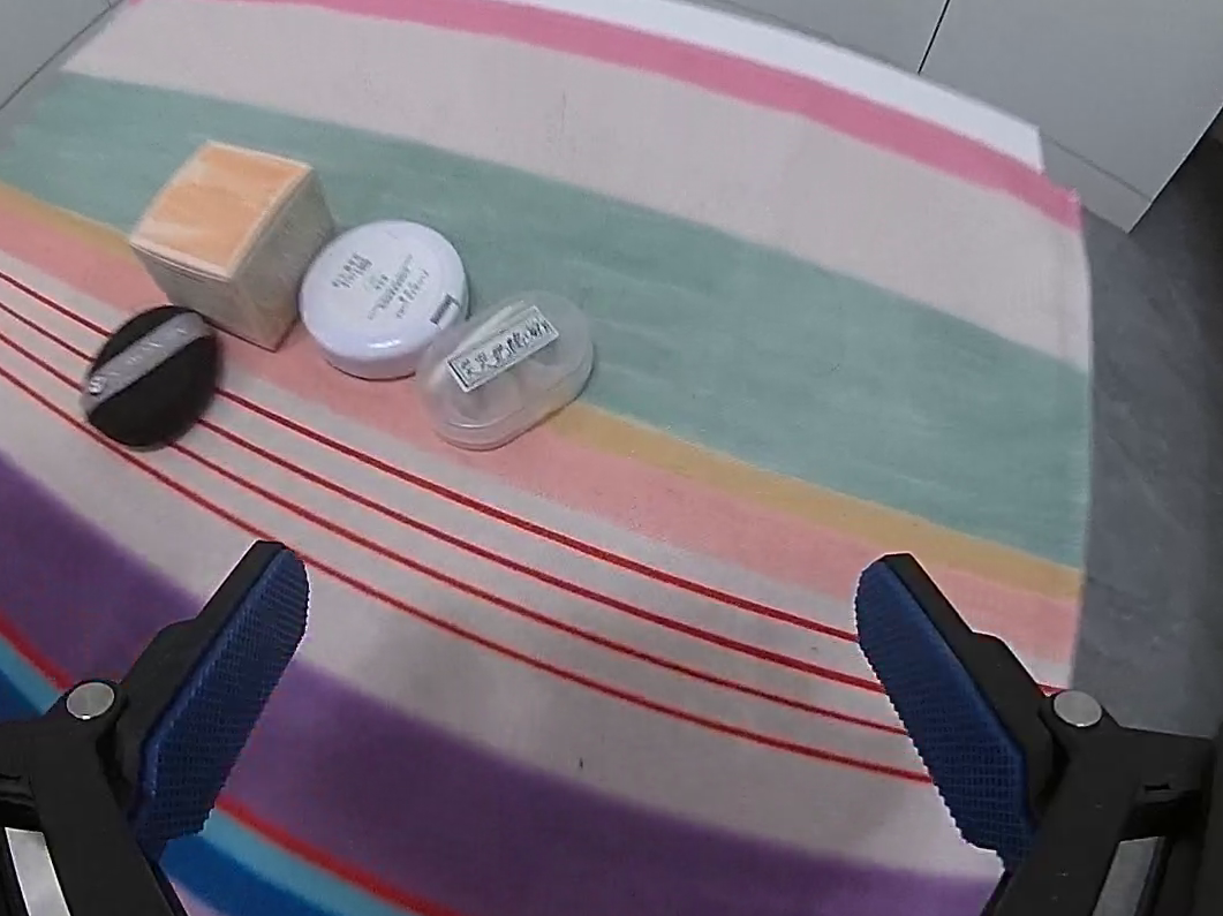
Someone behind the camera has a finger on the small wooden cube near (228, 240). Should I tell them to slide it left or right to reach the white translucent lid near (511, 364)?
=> right
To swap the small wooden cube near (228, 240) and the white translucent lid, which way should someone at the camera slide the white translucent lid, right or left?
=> left
